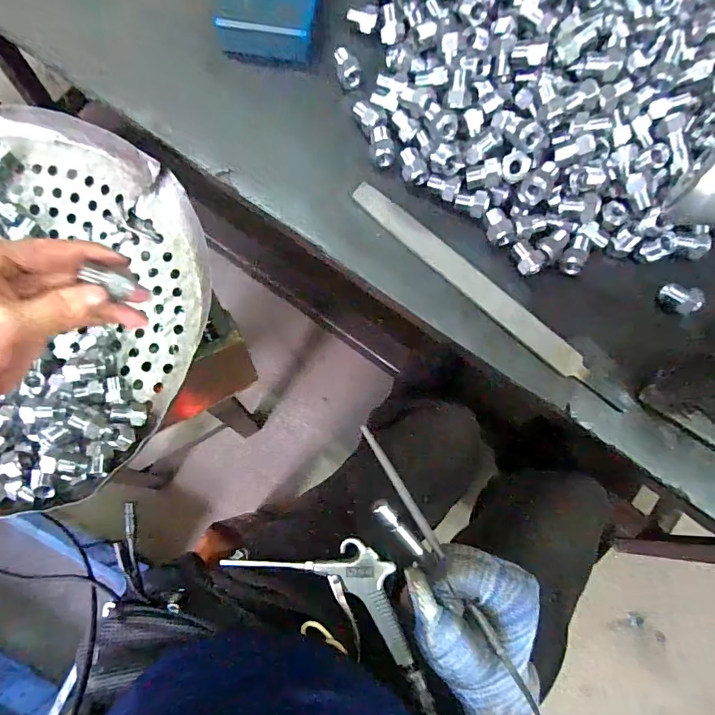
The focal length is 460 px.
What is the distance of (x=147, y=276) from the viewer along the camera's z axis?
0.47 meters

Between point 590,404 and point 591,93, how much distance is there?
0.826 feet

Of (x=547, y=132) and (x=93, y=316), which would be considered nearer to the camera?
(x=93, y=316)

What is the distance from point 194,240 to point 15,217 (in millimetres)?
182

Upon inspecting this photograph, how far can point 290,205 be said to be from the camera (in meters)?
0.45

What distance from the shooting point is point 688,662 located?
0.86 meters

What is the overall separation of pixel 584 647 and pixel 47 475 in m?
1.03

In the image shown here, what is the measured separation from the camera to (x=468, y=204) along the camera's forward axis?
437mm

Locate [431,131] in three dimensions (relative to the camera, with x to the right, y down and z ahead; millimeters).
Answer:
(62, -191, 442)

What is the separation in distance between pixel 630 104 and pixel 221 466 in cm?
85.0

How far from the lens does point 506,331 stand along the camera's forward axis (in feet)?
1.38

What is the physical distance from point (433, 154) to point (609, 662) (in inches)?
39.72

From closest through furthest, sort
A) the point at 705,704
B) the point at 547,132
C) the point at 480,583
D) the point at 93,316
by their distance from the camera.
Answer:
the point at 480,583
the point at 93,316
the point at 547,132
the point at 705,704

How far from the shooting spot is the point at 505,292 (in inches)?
16.86

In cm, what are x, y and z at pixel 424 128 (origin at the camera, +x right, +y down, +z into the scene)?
(5.8, -19.6, 45.0)

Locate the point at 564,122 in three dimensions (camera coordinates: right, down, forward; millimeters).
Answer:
(170, -187, 426)

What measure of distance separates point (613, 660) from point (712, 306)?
0.83 m

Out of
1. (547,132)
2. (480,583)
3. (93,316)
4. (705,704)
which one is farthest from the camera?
(705,704)

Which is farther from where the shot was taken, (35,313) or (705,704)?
(705,704)

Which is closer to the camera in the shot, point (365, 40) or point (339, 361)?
point (365, 40)

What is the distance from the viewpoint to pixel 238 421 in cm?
94.9

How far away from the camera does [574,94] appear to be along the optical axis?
0.42 m

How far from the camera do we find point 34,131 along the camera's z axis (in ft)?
1.61
